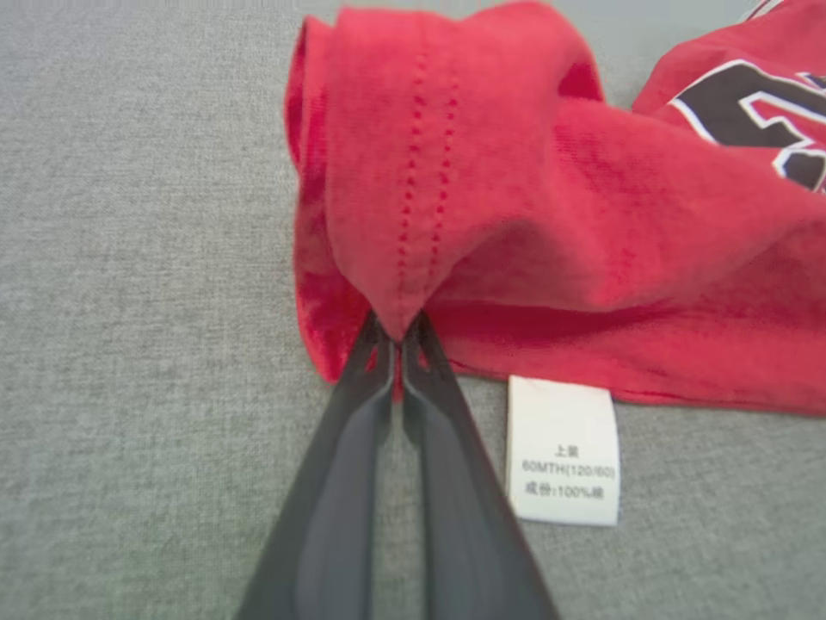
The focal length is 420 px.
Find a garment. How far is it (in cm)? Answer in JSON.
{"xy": [669, 252], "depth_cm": 8.7}
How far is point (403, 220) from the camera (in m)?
0.068
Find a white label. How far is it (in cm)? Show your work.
Location: (562, 429)
Opposite edges: (562, 523), (565, 383)
Size in the image = sqrt((565 - 562)**2 + (523 - 383)**2) = 140 px
Physical size ~ 3.3 cm
Depth = focal length * physical size / size in the image = 420 * 3.3 / 140 = 9.9 cm
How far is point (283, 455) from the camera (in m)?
0.094
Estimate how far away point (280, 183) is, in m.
0.139
